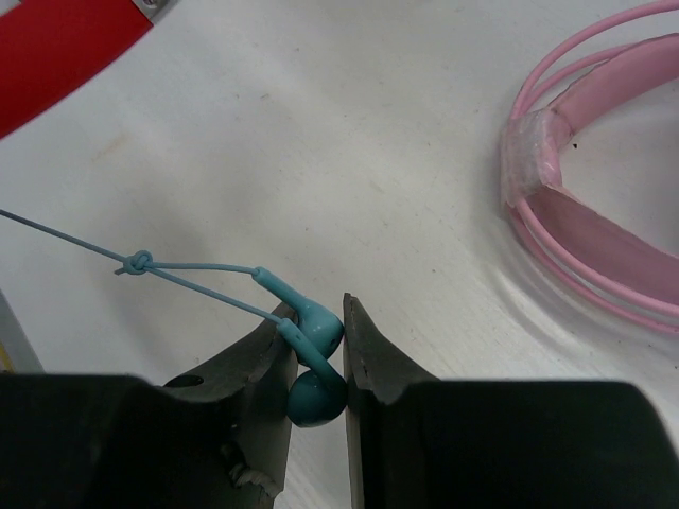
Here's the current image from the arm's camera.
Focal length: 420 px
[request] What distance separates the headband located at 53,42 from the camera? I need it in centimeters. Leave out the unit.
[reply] 12.2
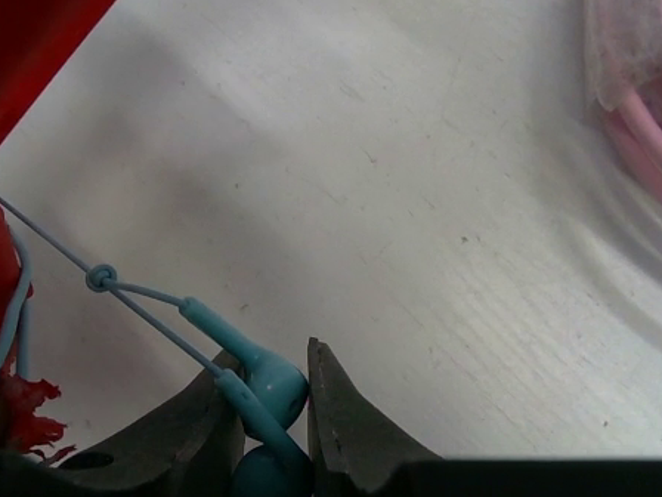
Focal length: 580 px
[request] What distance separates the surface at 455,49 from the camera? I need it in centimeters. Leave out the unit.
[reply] 19.3
